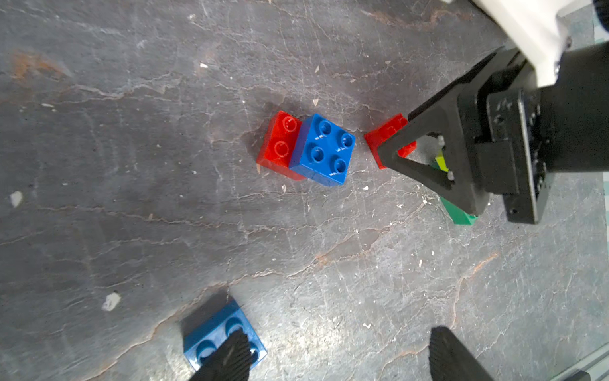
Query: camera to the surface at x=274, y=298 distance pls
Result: 18.1 centimeters
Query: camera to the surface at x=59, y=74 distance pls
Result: 14.7 centimeters
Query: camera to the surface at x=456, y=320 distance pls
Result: 25.3 centimeters
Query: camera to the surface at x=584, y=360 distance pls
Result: 37.5 centimeters
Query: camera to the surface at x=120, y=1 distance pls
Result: 16.0 centimeters
